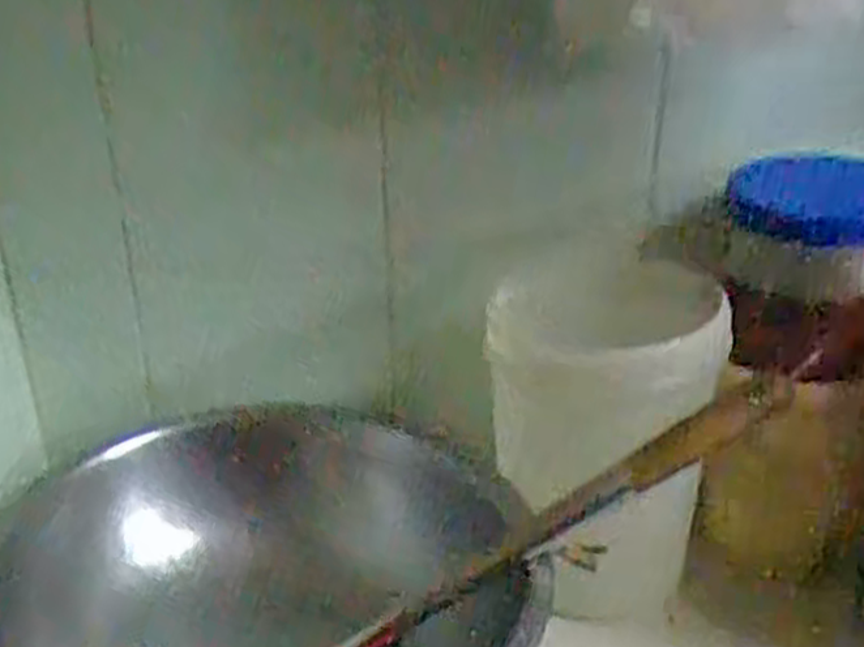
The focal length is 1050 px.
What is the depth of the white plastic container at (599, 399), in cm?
76.6
